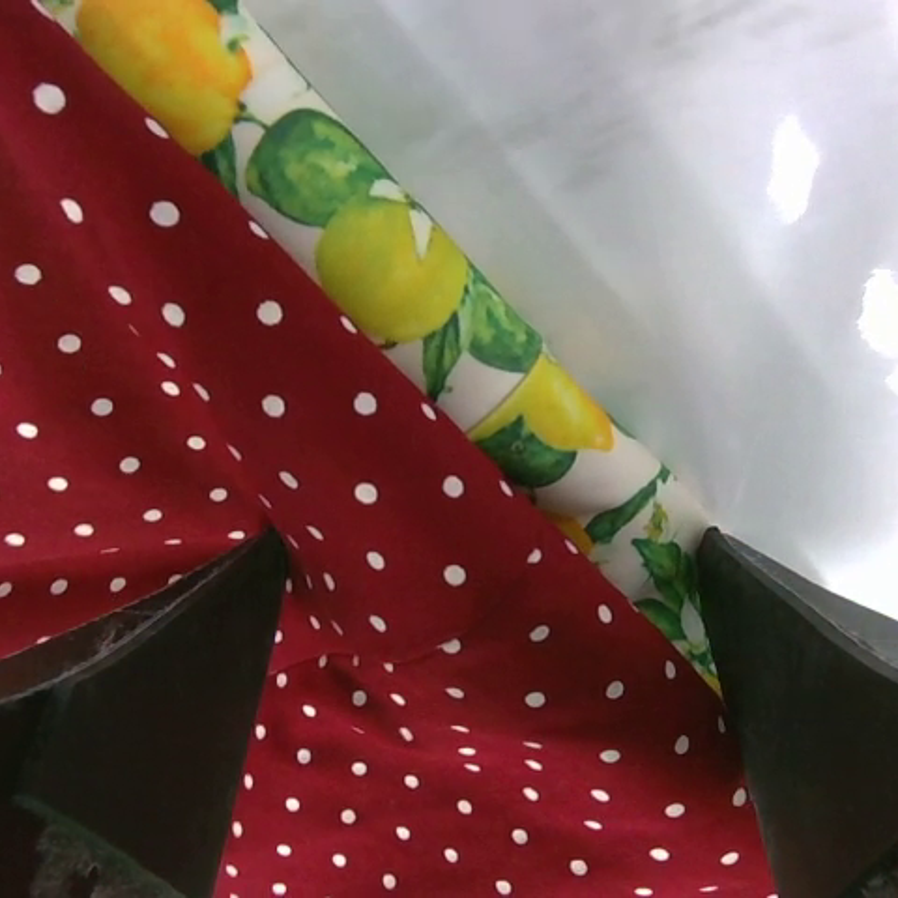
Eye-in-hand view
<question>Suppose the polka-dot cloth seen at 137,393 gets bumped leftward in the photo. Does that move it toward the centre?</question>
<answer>No</answer>
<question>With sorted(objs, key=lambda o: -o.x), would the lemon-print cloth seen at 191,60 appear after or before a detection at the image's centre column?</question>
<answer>After</answer>
